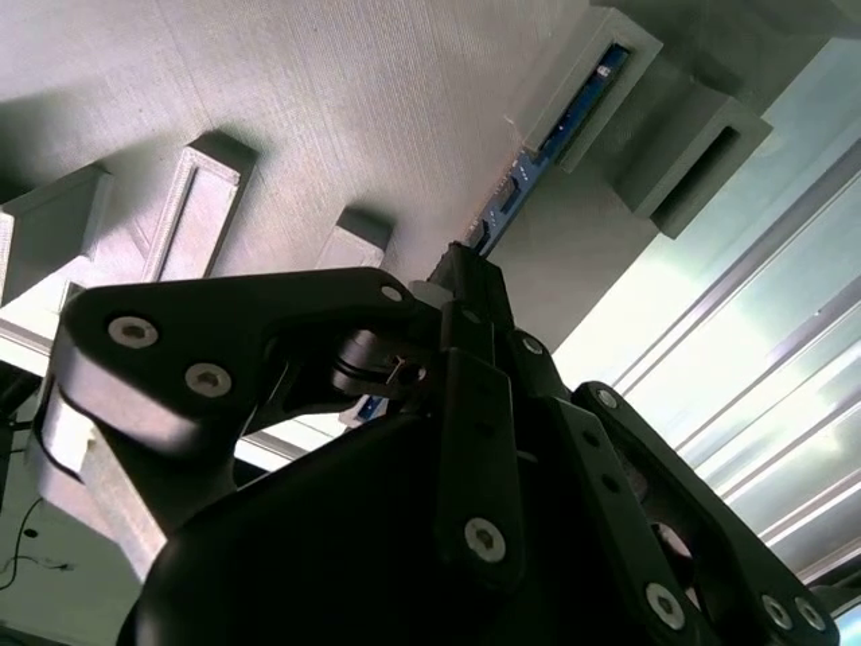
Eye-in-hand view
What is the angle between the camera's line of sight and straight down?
Roughly 33°

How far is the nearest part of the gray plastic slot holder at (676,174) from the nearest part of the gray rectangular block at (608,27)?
Roughly 20 mm

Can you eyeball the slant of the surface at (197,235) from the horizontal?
Roughly 3°

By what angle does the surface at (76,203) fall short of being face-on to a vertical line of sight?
Roughly 87°

